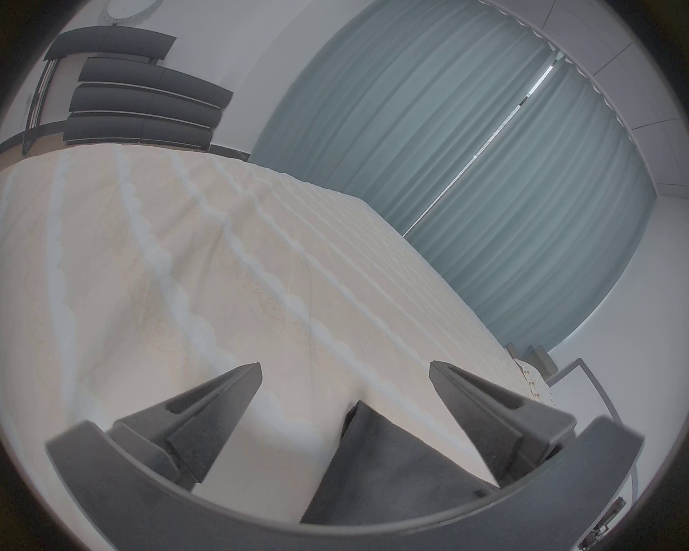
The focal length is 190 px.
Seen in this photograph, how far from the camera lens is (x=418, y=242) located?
127.8 cm

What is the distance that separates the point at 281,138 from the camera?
4.774 feet

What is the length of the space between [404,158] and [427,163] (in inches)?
6.53

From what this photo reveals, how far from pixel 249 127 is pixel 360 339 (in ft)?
6.680

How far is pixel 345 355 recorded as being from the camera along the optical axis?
0.151 metres

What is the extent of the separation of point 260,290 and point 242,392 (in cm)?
8.5

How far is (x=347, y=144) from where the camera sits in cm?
127.0

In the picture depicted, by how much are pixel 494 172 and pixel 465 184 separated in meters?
0.231

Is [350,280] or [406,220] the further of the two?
[406,220]

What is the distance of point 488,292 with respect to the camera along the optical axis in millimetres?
1181

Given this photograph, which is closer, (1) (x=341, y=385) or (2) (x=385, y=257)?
(1) (x=341, y=385)

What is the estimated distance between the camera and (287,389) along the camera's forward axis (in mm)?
102

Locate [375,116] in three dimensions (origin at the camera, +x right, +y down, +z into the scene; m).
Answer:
(0.247, -1.198, 1.120)

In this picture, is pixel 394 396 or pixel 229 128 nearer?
pixel 394 396

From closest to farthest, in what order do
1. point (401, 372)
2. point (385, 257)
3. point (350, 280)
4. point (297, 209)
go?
point (401, 372) → point (350, 280) → point (297, 209) → point (385, 257)

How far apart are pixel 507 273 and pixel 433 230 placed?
2.164 feet

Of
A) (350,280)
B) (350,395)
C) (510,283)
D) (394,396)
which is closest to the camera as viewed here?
(350,395)

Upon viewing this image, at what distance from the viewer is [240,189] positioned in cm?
23.0

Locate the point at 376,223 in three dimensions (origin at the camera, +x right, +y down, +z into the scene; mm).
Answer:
(141, -216, 748)

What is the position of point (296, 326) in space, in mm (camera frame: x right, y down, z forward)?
(-36, 40, 141)

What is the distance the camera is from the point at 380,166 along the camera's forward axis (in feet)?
4.050

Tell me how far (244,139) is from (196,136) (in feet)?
1.564

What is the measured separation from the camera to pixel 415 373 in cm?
19.2
